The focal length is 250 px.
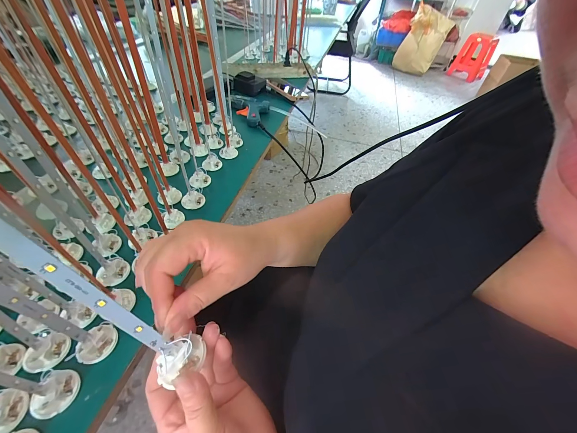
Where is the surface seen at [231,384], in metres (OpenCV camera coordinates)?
(-0.052, 0.153, 0.224)

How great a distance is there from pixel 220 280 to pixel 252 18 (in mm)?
1544

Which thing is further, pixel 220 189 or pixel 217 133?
pixel 217 133

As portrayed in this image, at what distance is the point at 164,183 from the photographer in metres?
0.418

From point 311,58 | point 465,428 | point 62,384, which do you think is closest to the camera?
point 465,428

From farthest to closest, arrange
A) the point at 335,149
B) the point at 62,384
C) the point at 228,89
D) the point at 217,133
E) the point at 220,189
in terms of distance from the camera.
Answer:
the point at 335,149 → the point at 228,89 → the point at 217,133 → the point at 220,189 → the point at 62,384

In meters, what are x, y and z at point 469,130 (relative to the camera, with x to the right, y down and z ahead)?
(0.147, -0.070, 0.201)

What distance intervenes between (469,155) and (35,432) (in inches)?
17.49

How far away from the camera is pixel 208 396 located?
7.03 inches

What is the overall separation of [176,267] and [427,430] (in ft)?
0.584

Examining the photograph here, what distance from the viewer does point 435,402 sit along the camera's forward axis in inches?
4.83

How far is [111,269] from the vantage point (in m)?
0.321

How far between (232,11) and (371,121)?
141.4cm

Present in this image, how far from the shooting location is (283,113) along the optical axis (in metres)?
0.682

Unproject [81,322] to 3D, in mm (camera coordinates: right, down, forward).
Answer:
(-240, 123, 285)

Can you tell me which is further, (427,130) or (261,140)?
(427,130)

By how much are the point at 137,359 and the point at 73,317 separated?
87 mm

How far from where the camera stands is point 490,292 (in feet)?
0.454

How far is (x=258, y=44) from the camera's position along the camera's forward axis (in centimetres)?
107.8

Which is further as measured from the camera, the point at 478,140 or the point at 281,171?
the point at 281,171

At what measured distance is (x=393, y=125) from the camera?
2216mm

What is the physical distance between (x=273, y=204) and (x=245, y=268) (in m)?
1.236

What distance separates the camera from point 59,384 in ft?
0.792
